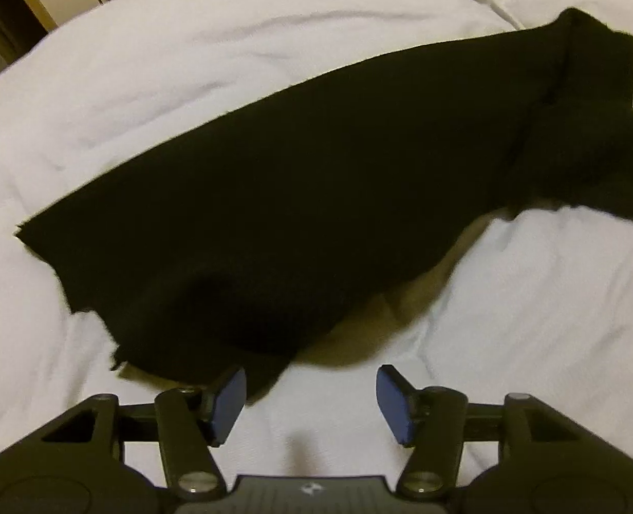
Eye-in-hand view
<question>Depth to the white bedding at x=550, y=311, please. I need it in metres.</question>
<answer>0.184</answer>
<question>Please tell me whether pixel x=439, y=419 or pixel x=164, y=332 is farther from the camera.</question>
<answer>pixel x=164, y=332</answer>
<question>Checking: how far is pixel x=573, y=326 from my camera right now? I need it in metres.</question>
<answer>0.175</answer>
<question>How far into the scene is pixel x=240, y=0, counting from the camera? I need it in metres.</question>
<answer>0.440</answer>
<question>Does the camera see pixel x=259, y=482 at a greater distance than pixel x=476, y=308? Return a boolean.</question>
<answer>false</answer>
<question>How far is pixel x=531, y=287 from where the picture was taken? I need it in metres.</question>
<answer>0.195</answer>
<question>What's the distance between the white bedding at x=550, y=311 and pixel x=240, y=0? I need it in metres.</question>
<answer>0.519</answer>
